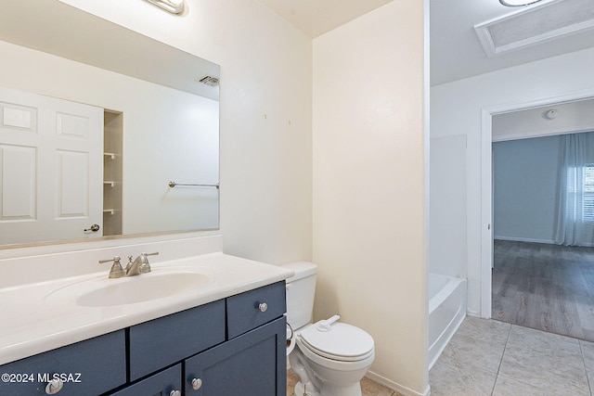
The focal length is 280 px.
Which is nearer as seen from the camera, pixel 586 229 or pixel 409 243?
pixel 409 243

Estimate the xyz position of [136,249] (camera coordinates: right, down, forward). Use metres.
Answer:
(-0.71, 0.23, 1.25)

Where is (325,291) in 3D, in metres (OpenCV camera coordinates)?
(0.21, 0.70, 2.09)

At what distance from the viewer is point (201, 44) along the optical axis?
1482 millimetres

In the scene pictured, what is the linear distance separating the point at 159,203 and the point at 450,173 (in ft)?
9.14

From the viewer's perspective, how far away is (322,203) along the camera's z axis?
2.11 m

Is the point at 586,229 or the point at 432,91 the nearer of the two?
the point at 432,91

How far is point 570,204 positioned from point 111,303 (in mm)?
8189

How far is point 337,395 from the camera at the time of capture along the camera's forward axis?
147cm

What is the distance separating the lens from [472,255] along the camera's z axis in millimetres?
2803

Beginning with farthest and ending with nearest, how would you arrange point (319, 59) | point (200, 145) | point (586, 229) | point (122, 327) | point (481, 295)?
1. point (586, 229)
2. point (481, 295)
3. point (319, 59)
4. point (200, 145)
5. point (122, 327)

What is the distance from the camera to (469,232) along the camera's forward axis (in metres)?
2.83

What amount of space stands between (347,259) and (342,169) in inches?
25.1

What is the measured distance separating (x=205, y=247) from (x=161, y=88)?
0.83 m

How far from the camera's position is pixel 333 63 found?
2.04 meters

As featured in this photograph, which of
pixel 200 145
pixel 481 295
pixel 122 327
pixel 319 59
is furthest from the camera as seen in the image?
pixel 481 295

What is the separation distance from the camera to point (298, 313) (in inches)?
68.7

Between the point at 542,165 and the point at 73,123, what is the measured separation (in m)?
8.20

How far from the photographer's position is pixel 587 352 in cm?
209

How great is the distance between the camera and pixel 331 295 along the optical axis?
2.05 meters

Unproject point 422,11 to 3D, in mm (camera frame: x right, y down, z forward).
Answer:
(720, -1068, 1598)

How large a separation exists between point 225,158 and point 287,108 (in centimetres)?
64

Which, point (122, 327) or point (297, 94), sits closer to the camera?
point (122, 327)
